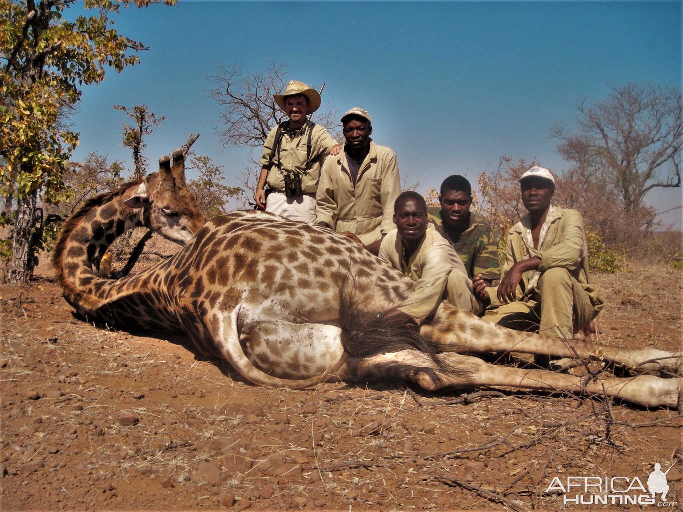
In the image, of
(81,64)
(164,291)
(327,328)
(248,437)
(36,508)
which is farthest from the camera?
(81,64)

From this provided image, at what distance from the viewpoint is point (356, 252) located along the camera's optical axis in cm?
388

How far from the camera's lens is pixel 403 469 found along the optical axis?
235 cm

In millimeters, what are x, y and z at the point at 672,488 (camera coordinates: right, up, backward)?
(1469, -1032, -2294)

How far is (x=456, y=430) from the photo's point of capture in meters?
2.76

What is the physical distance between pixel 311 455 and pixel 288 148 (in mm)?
4059

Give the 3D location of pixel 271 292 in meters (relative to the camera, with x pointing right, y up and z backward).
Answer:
(-0.46, -0.24, -3.39)

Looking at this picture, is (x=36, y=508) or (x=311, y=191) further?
(x=311, y=191)

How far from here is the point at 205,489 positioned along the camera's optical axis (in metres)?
2.18

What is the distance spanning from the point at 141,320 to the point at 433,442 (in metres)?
2.87

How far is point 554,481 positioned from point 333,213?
3.56 metres

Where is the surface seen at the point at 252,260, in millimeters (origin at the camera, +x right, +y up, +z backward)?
(-611, -27, -3545)

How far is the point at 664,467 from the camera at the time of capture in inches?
95.5

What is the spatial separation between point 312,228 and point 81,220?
8.26 feet

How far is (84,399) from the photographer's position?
302cm

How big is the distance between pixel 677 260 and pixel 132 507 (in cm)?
985

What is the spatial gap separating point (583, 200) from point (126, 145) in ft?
34.9

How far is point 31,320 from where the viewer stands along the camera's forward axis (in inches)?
181

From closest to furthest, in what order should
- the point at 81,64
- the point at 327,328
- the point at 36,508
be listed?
the point at 36,508, the point at 327,328, the point at 81,64

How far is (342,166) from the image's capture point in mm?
5211

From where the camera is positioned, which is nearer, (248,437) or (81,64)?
(248,437)

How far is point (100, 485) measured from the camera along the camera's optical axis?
86.1 inches
